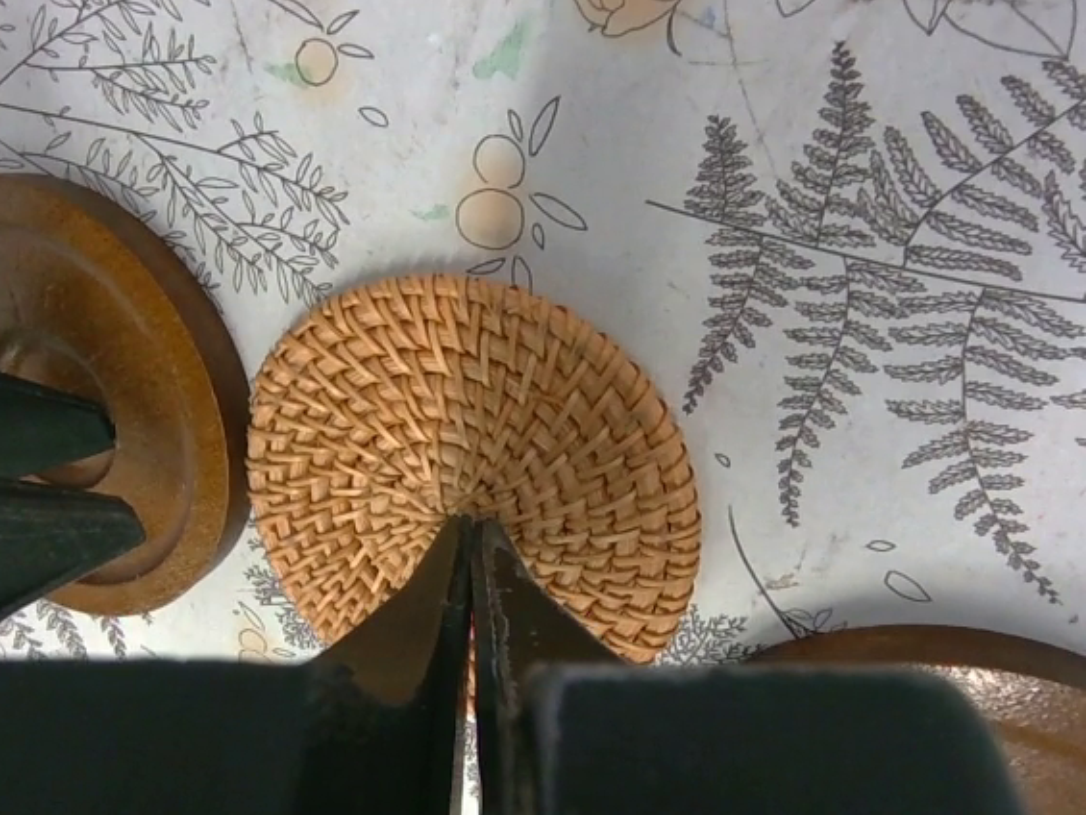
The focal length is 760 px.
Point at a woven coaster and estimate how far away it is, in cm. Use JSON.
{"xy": [425, 398], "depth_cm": 14.5}
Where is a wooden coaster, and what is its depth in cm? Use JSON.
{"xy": [29, 277], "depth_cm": 16.6}
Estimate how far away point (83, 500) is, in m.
0.148
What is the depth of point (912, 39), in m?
0.106
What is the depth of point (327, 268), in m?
0.150
